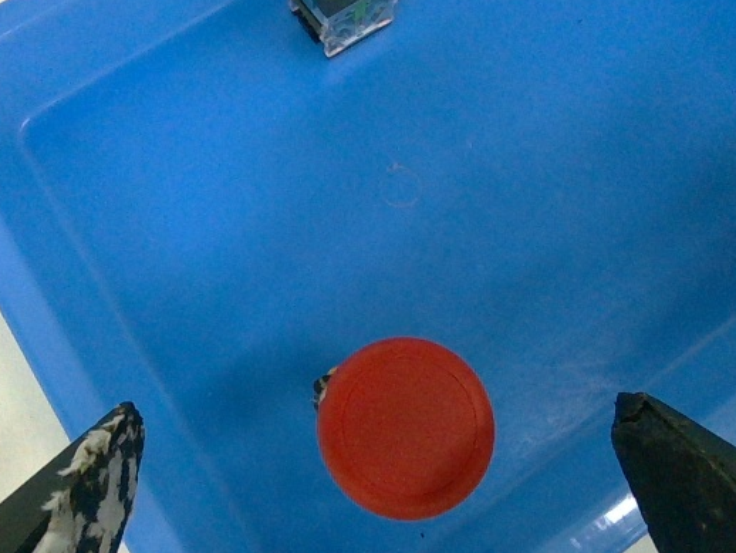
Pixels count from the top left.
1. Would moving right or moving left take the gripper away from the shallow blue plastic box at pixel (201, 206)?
right
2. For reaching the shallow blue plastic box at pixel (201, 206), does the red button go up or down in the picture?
up
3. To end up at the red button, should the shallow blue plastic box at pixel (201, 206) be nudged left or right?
right
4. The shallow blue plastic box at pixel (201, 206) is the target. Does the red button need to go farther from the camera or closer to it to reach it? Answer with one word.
farther
